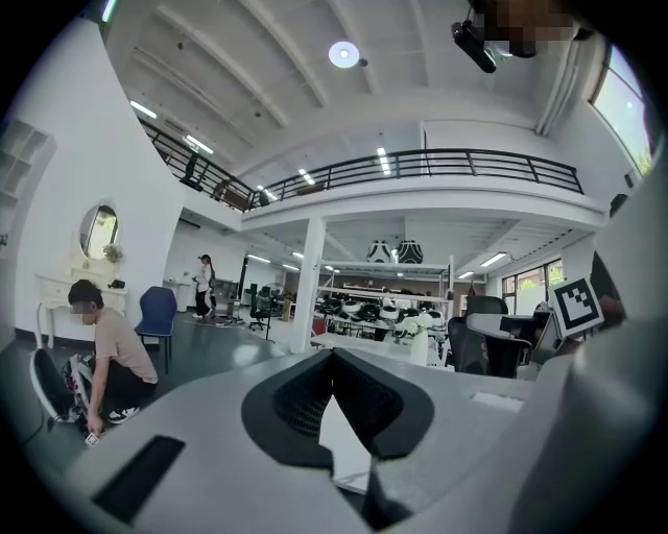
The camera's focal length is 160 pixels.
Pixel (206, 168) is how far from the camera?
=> It's about 2.857 m away.
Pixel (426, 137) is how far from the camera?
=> It's about 2.856 m away.
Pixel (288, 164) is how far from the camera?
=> It's about 6.002 m away.
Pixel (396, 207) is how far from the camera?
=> It's about 2.094 m away.
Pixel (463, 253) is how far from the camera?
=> It's about 3.551 m away.
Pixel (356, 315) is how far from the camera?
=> It's about 2.204 m away.
